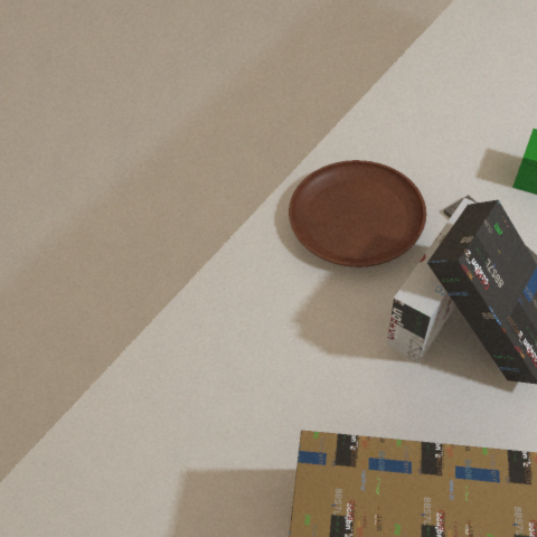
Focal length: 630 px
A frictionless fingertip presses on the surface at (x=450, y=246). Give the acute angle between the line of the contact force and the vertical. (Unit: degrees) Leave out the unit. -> 42
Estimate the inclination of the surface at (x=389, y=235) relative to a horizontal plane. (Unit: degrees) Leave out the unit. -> 0
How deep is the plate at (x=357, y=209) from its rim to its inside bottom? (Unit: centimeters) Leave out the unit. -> 1.2
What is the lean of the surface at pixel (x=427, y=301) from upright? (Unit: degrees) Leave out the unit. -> 90
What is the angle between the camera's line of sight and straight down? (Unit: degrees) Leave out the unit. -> 35
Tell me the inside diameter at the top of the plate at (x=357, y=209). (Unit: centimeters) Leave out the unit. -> 13.2
